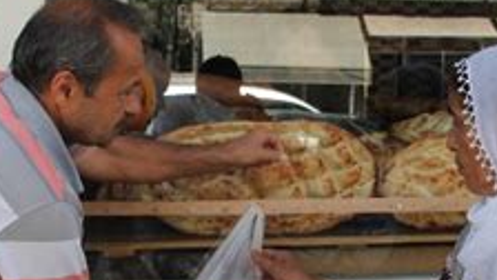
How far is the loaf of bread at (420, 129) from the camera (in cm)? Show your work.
Edges: (390, 134), (451, 119)
True size: about 17.7 cm
Apparent size = sqrt((451 - 390)^2 + (134 - 119)^2) = 63 px
Focal length: about 1020 px
Depth = focal length * true size / apparent size = 1020 * 17.7 / 63 = 286.6 cm
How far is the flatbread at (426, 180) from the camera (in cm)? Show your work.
Edges: (379, 194), (472, 194)
True size: about 24.8 cm
Apparent size = 472 - 379 = 93 px
Depth = focal length * true size / apparent size = 1020 * 24.8 / 93 = 272.0 cm
